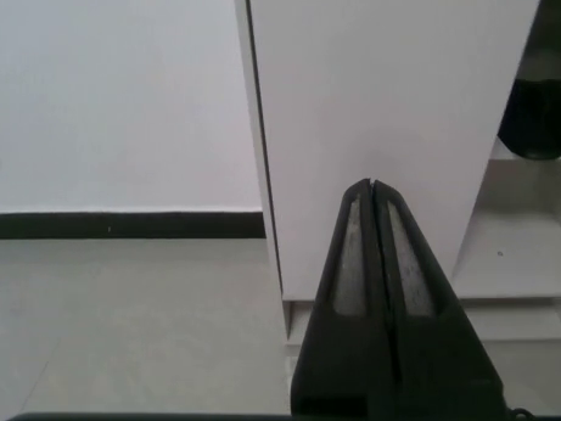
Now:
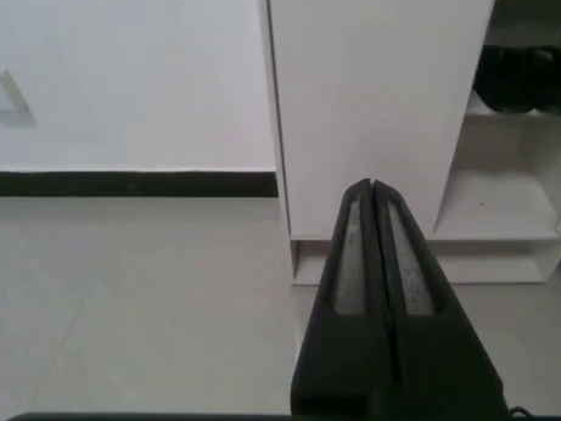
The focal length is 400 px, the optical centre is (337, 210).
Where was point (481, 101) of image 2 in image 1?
[503, 144]
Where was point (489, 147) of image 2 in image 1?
[504, 185]
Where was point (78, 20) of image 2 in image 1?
[42, 50]
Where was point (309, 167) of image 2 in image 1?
[302, 226]
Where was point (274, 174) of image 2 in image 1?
[261, 213]
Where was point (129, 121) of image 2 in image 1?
[104, 159]
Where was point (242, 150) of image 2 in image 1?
[231, 189]
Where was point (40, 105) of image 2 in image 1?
[4, 142]
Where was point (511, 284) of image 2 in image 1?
[532, 340]
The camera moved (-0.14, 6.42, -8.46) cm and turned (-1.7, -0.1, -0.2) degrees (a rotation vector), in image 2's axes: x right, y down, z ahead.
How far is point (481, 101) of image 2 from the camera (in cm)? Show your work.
In image 1: (503, 144)
Lens distortion: small
Without the rotation = (503, 144) rotated by (1.7, 0.1, 0.2) degrees = (505, 132)
Parallax in y = 132 − 101 = 31 px
Pixels from centre = 132 − 210 = -78 px
Depth = (focal length × move down − pixels from centre × move ahead) ÷ parallax = (400 × 6.42 − (-78) × (-8.46)) ÷ 31 = (2568 − 659.88) ÷ 31 = 1908.12 ÷ 31 = 61.6 cm
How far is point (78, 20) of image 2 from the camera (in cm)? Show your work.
In image 1: (42, 50)
Lens distortion: small
Without the rotation = (42, 50) rotated by (1.7, 0.1, 0.2) degrees = (40, 35)
Parallax in x = 40 − 78 = -38 px
Pixels from centre = 40 − 337 = -297 px
Depth = (focal length × move right − pixels from centre × move ahead) ÷ parallax = (400 × (-0.14) − (-297) × (-8.46)) ÷ (-38) = (-56 − 2512.62) ÷ (-38) = -2568.62 ÷ (-38) = 67.6 cm
